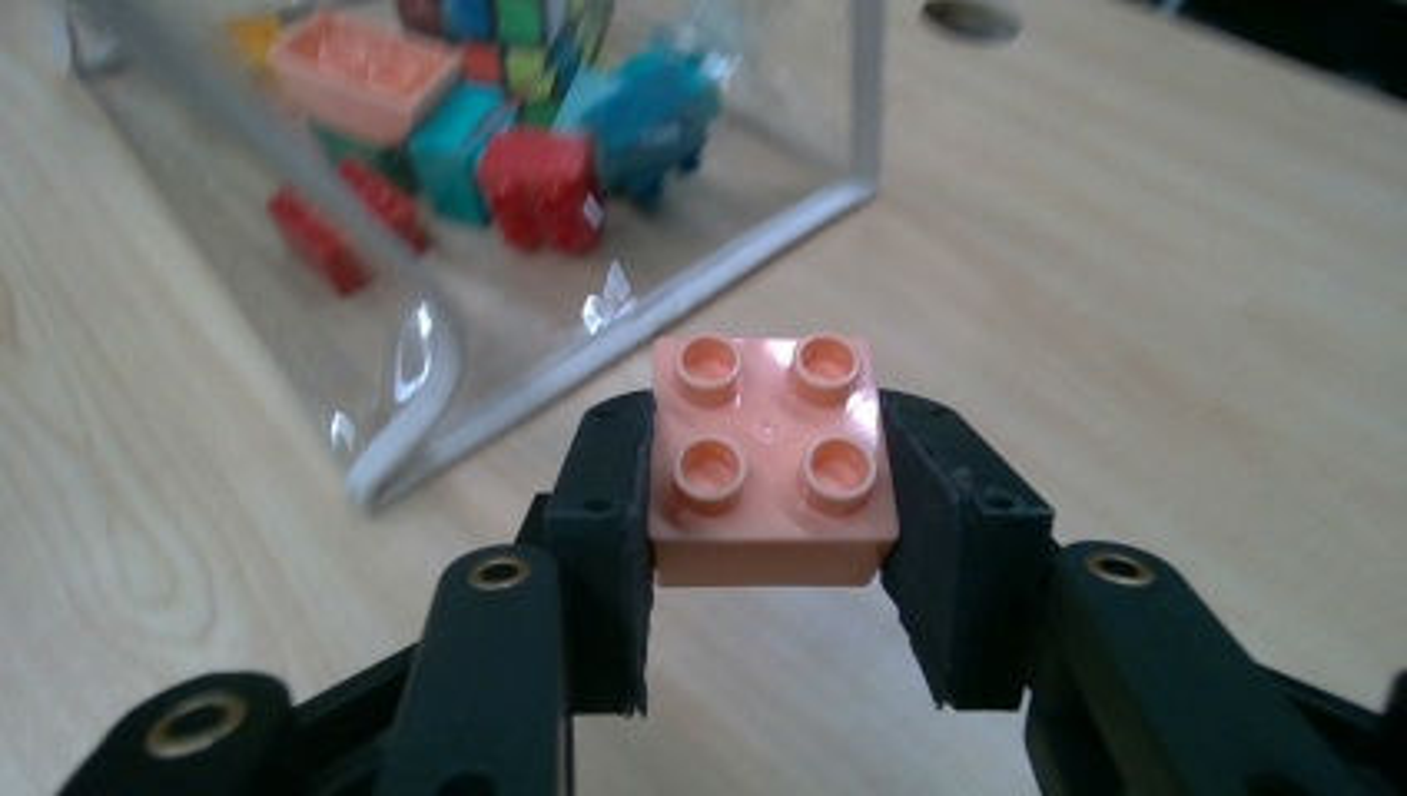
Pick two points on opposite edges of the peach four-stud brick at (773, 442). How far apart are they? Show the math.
True size ≈ 3.5 cm
Edges: (773, 339), (773, 585)
Size in pixels = 585 - 339 = 246 px
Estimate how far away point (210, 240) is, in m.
0.233
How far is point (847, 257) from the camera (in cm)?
24.9
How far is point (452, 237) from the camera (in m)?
0.241
